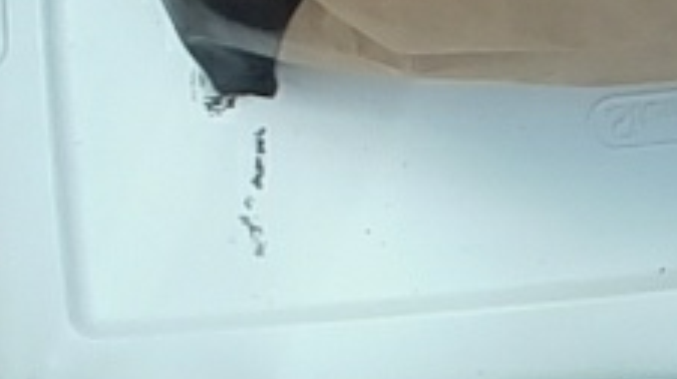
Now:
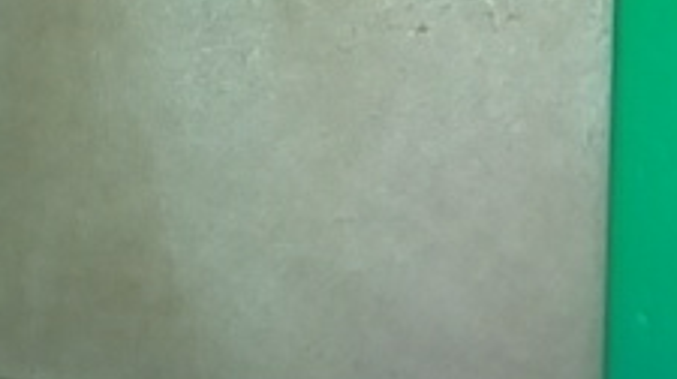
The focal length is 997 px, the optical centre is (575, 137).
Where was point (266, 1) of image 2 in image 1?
out of view
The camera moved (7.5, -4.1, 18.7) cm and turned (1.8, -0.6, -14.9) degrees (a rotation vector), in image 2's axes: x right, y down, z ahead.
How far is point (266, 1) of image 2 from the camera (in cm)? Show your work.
Same point in image 1: out of view, so can't triangulate
Depth: about 9.5 cm
